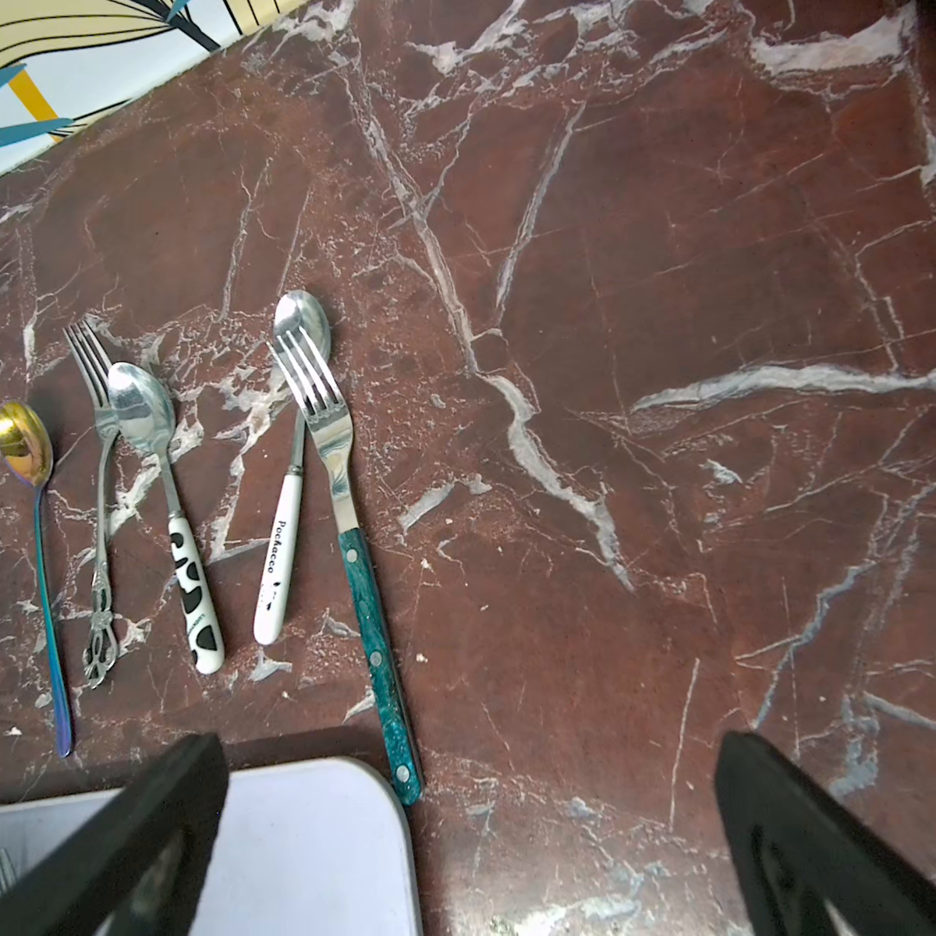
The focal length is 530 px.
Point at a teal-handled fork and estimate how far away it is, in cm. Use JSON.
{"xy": [303, 365], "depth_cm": 28.7}
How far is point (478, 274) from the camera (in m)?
0.277
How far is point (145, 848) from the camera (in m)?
0.073
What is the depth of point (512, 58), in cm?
29.7
